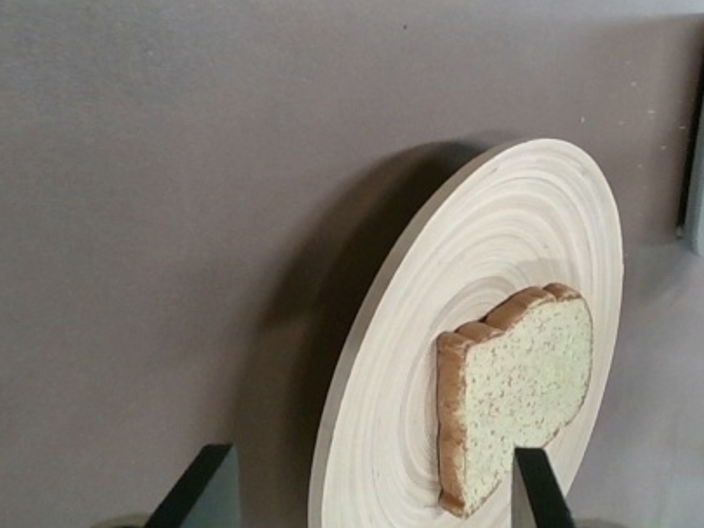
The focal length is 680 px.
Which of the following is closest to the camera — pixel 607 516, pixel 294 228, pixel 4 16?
pixel 4 16

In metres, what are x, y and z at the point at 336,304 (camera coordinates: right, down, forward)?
(-0.007, 0.019, 0.322)

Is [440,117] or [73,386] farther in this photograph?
[440,117]

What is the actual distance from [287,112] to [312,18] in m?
0.04

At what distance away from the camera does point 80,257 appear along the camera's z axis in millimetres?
229

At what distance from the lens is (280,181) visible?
0.28m

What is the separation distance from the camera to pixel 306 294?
30.7cm

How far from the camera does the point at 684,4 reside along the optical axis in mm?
556

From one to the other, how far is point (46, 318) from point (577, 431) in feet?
1.24

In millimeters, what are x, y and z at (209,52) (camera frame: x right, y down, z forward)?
(-51, -76, 244)

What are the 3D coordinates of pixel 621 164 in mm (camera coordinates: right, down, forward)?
(220, -82, 530)

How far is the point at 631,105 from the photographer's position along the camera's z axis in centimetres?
52.2

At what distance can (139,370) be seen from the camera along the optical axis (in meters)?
0.26

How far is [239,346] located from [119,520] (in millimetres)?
77

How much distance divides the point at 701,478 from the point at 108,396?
1055 mm

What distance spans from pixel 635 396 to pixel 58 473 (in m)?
0.60

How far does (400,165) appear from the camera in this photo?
1.094ft

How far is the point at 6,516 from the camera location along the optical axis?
232mm

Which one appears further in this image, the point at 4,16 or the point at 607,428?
the point at 607,428

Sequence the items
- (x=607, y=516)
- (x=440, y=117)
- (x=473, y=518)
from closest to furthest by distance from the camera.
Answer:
(x=440, y=117), (x=473, y=518), (x=607, y=516)

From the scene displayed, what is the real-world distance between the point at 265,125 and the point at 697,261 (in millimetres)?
660

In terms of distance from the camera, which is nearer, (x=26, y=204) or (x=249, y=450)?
(x=26, y=204)

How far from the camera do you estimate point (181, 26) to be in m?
0.23
